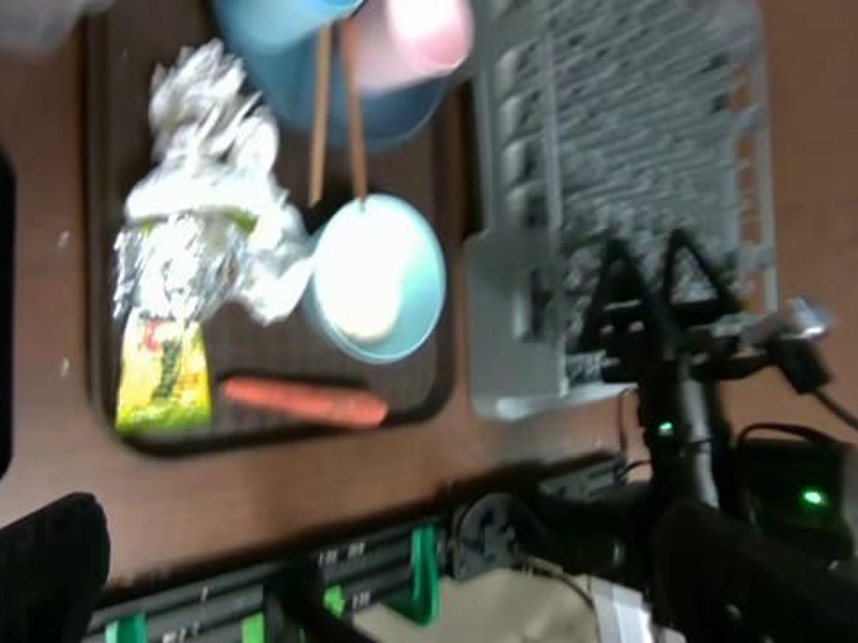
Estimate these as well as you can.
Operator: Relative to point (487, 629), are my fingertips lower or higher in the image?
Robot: In the image, the fingertips appear higher than point (487, 629).
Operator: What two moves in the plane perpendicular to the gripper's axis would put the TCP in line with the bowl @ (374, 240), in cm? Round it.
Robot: To center the bowl @ (374, 240) on the tool axis, the gripper moves 1 centimeter to the left and 7 centimeters down.
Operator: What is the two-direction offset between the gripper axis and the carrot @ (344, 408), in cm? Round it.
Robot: The in-plane displacement from the gripper axis to the carrot @ (344, 408) amounts to 3 centimeters to the left and 17 centimeters down.
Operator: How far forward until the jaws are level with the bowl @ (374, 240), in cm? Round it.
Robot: It's 37 centimeters.
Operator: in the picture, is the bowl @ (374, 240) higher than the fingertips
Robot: Yes.
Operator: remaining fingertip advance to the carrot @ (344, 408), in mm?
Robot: Approx. 284 millimeters.
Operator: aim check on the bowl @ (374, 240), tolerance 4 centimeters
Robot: No
